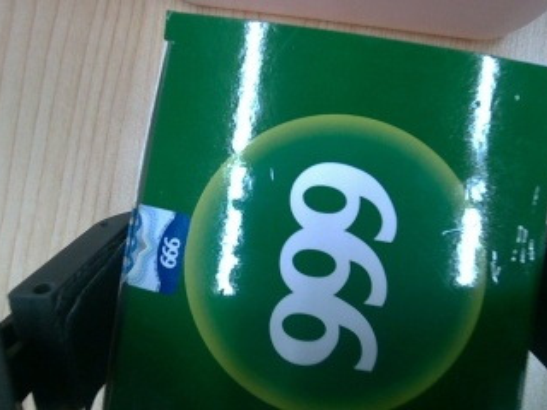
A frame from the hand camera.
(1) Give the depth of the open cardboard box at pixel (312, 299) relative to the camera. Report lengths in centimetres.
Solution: not visible
(2) How much distance separates the camera from the point at (363, 180) in centimetres?
Solution: about 6.1 centimeters
(3) Kindly provide the distance between the point at (433, 43) and the point at (518, 163). Report lengths in centimetres.
Solution: about 10.4 centimeters
(4) Locate the green box and estimate the distance from the camera (centimetres).
Solution: (341, 257), 6.0 centimeters
